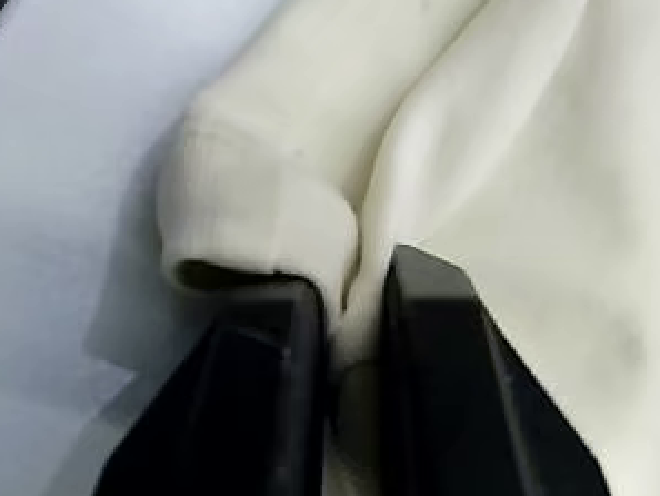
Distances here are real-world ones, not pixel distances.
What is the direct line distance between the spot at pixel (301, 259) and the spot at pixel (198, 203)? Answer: 1.4 centimeters.
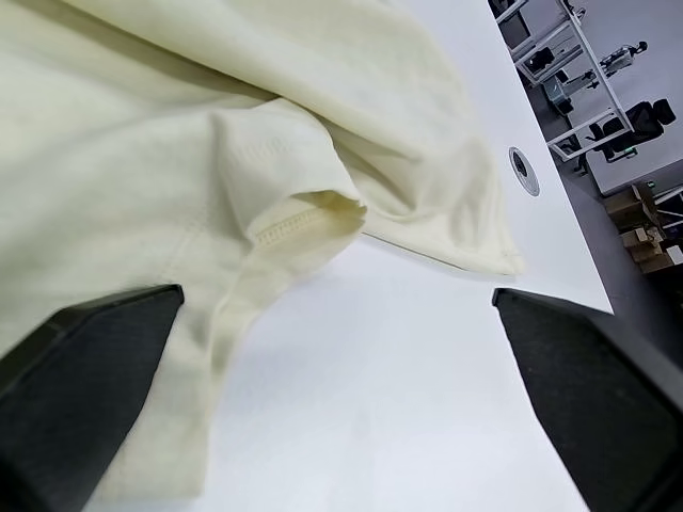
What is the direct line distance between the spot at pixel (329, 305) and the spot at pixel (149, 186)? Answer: 7.7 centimeters.
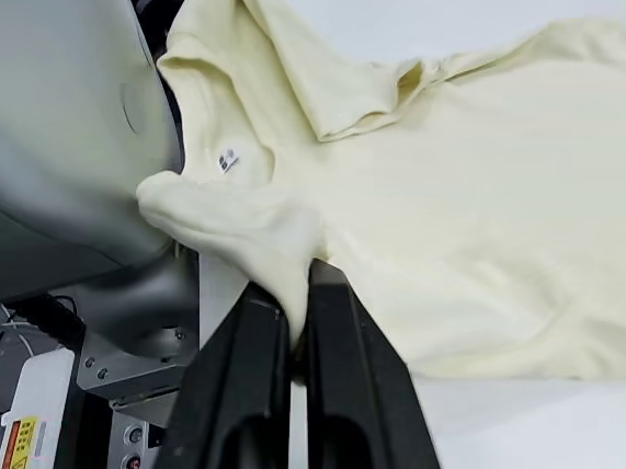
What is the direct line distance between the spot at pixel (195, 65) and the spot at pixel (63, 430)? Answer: 62.8 centimeters.
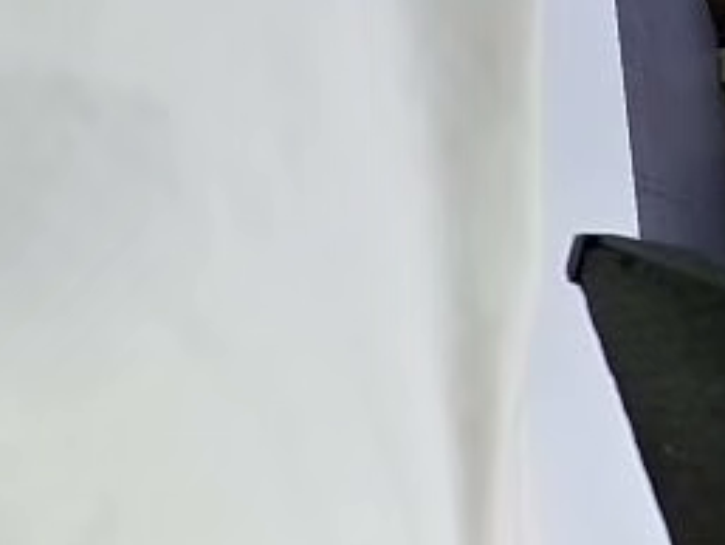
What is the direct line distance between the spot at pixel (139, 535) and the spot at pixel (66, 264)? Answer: 4.3 centimeters.
